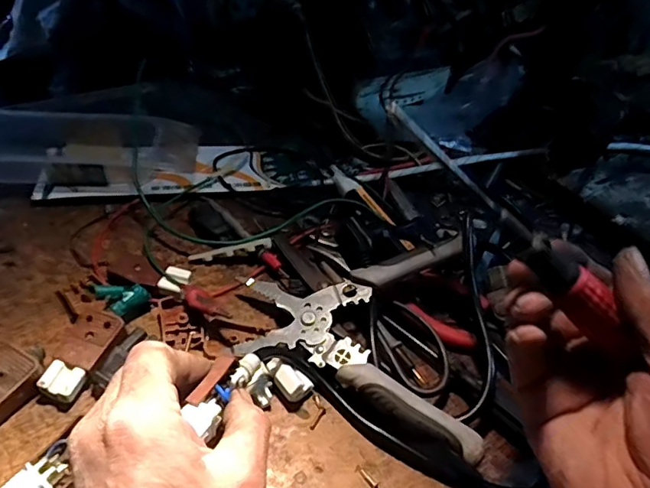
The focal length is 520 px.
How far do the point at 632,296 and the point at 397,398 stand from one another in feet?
0.492

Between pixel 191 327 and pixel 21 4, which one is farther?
pixel 21 4

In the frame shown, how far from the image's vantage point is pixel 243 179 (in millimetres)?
504

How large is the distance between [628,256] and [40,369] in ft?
1.085

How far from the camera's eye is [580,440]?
0.785ft

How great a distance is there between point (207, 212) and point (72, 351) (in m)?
0.169

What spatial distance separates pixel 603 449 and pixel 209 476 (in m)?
0.177

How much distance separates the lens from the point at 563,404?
0.822ft

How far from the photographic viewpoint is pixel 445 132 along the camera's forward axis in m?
0.560

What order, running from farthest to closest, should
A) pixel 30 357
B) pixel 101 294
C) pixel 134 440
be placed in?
1. pixel 101 294
2. pixel 30 357
3. pixel 134 440

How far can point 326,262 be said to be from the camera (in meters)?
0.427

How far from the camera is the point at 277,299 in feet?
1.258

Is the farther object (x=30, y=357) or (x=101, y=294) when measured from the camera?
(x=101, y=294)

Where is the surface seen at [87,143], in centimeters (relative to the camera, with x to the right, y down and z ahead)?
(-23.4, -9.9, 51.7)

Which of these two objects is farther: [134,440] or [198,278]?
[198,278]

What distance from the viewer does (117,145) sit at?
0.526m

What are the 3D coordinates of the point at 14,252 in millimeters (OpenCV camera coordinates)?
(-246, 6, 415)

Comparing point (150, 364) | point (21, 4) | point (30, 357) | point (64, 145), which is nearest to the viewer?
point (150, 364)

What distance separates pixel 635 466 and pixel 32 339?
0.360 meters

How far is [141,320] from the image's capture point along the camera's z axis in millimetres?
381

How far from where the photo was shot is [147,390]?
0.236 m

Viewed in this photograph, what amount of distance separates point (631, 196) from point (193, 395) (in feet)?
1.491

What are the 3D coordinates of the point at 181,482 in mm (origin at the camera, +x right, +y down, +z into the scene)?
(-61, 101, 223)
